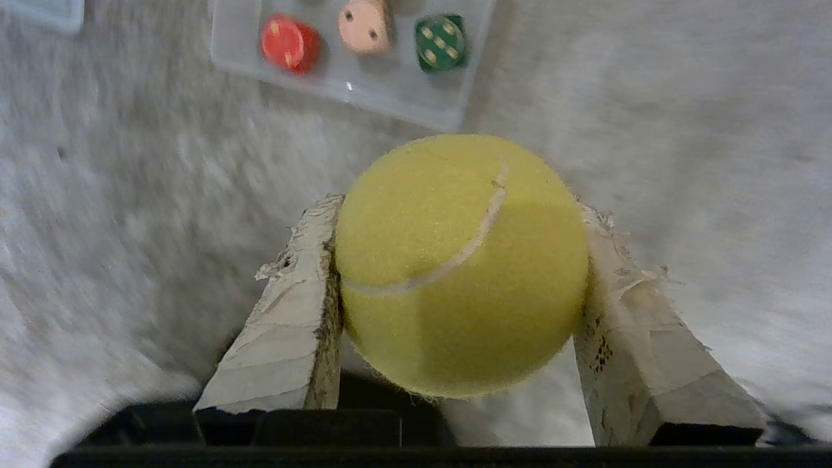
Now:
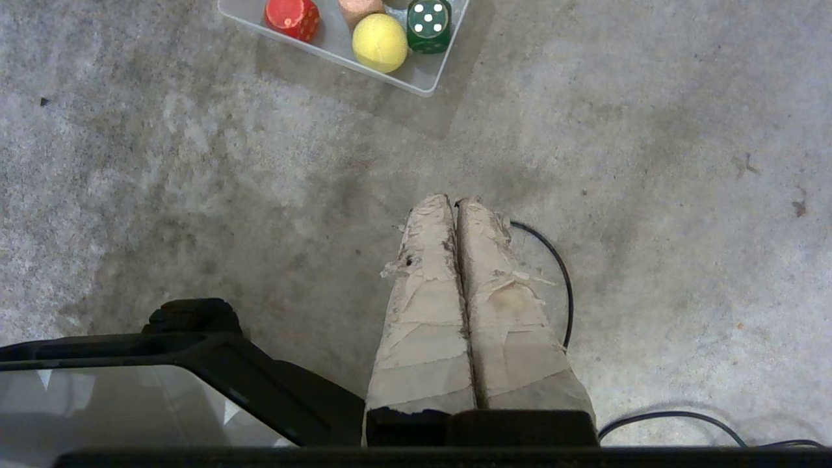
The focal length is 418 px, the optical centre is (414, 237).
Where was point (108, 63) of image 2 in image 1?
[111, 106]
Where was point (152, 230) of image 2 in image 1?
[195, 262]
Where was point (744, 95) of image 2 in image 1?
[807, 76]
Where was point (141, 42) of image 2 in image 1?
[138, 81]
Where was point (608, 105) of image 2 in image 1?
[646, 103]
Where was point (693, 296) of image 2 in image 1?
[728, 287]
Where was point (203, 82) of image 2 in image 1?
[210, 118]
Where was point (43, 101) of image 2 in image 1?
[60, 150]
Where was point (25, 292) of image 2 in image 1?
[100, 323]
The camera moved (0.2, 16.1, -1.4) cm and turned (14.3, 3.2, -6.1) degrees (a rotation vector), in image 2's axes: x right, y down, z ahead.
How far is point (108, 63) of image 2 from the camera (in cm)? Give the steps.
Same point in image 1: (111, 106)
Lens distortion: small
Corrected for the turn = (111, 106) rotated by (-14.3, -3.2, 6.1) degrees = (102, 179)
Disparity in y = 179 - 63 = 116 px
Pixels from centre = 179 - 237 = -58 px
Depth = (focal length * move down - pixels from centre * move ahead) / disparity = (418 * 16.1 - (-58) * (-1.4)) / 116 = (6729.8 - 81.2) / 116 = 6648.6 / 116 = 57.3 cm
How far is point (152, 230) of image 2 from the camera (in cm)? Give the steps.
Same point in image 1: (195, 262)
Lens distortion: small
Corrected for the turn = (195, 262) rotated by (-14.3, -3.2, 6.1) degrees = (147, 346)
Disparity in y = 346 - 230 = 116 px
Pixels from centre = 346 - 237 = 109 px
Depth = (focal length * move down - pixels from centre * move ahead) / disparity = (418 * 16.1 - 109 * (-1.4)) / 116 = (6729.8 - (-152.6)) / 116 = 6882.4 / 116 = 59.3 cm
